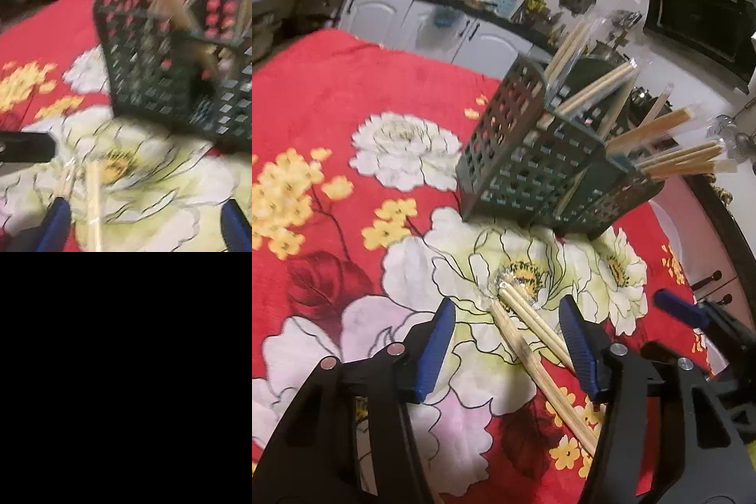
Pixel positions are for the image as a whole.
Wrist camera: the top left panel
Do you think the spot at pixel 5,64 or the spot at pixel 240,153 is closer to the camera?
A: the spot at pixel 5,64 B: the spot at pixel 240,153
B
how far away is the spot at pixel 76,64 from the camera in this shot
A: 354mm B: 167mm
A
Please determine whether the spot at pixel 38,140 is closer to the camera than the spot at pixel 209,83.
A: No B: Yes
B
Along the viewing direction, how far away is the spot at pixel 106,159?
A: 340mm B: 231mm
B
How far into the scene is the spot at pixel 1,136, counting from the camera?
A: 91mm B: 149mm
B
